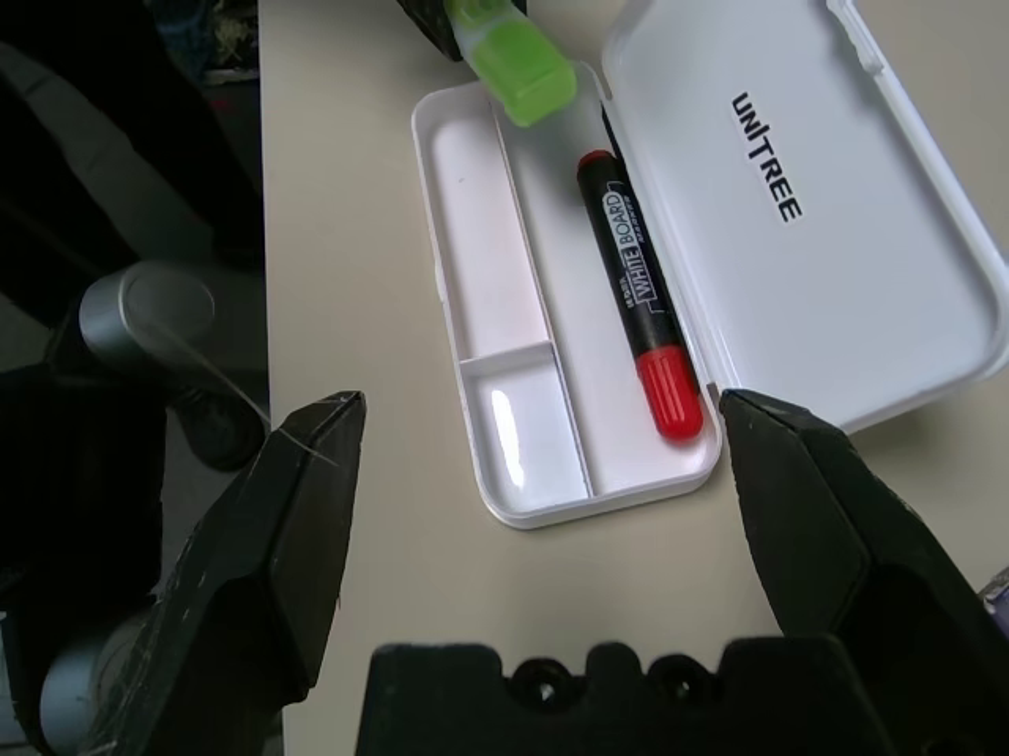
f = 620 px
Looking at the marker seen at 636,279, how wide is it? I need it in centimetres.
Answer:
1.9 cm.
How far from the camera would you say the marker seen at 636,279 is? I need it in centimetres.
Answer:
23.5 cm.
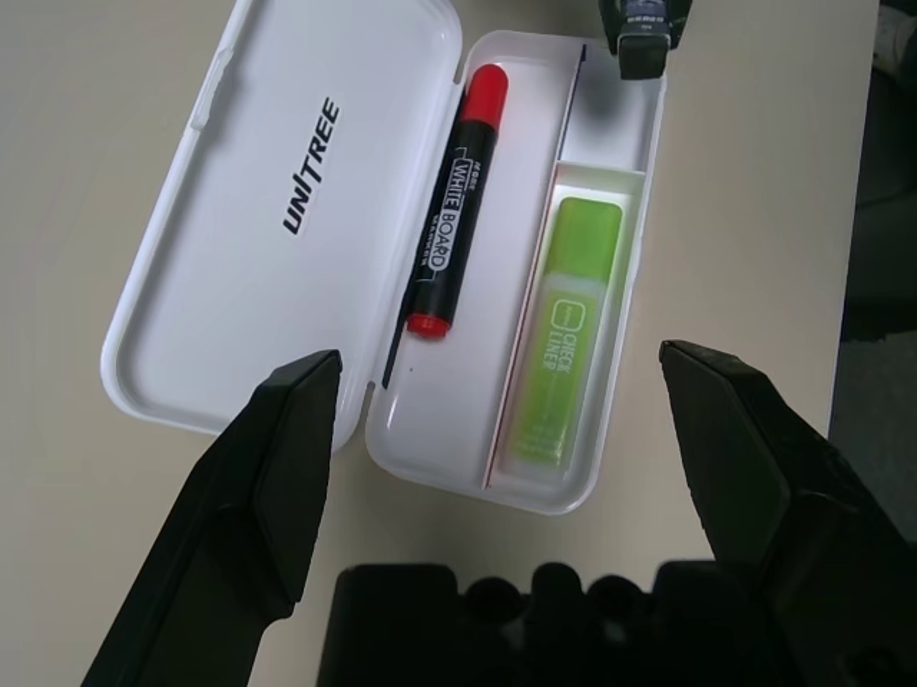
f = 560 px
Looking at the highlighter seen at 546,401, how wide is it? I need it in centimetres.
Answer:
2.5 cm.
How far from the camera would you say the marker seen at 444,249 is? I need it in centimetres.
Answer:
22.3 cm.
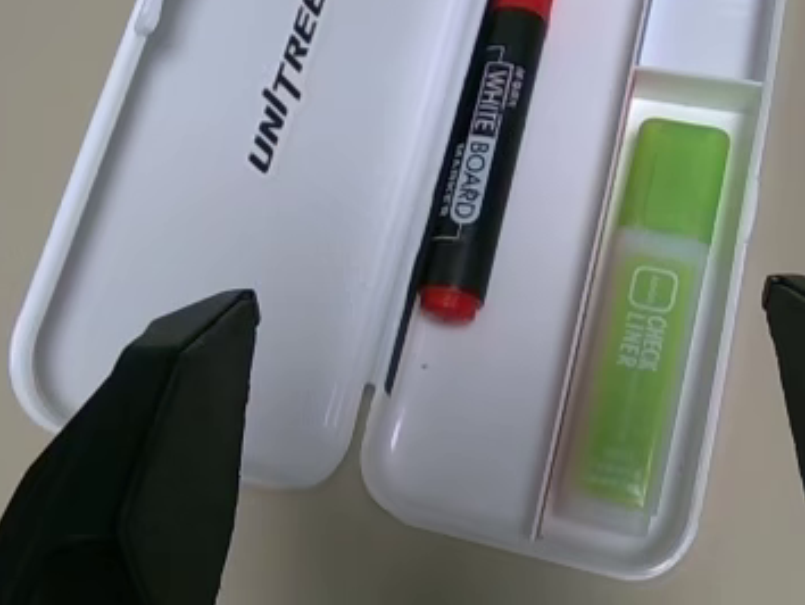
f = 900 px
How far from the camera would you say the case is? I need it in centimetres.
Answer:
22.2 cm.
